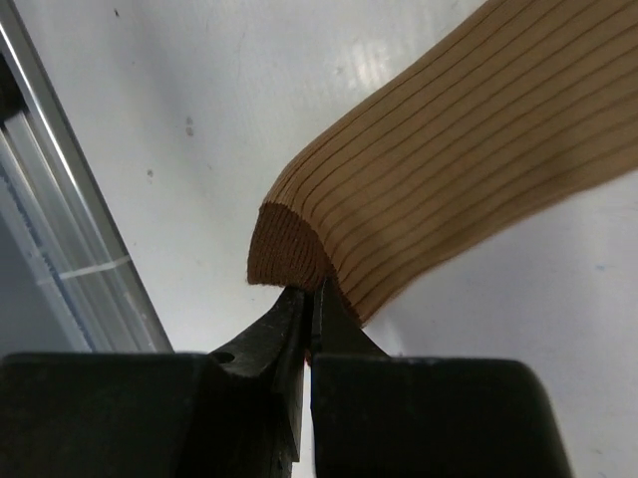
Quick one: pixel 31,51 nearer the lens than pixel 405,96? No.
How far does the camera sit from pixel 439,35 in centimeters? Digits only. 13.4
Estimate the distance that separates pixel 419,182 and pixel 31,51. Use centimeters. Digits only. 22.7
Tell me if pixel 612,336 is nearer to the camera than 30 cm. Yes.
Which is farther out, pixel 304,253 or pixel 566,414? pixel 566,414
